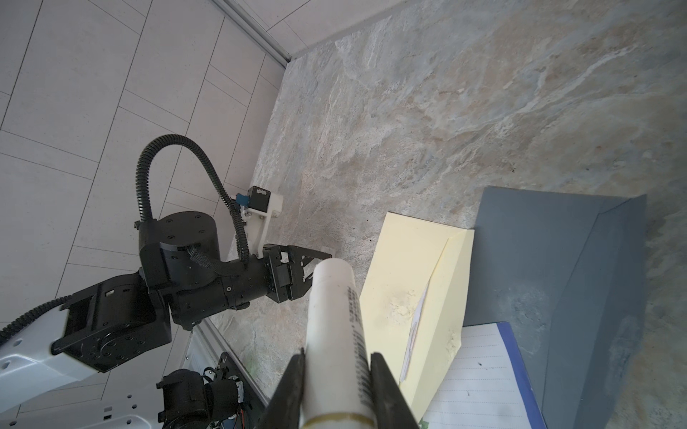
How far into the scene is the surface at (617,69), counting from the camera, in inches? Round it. 9 inches
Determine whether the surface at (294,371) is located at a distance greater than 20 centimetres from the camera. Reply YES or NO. NO
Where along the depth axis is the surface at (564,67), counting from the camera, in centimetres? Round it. 26 centimetres
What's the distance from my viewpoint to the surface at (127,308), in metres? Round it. 0.23 metres
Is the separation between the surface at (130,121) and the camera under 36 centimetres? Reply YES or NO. NO
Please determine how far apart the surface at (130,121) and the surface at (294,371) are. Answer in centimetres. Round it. 69 centimetres
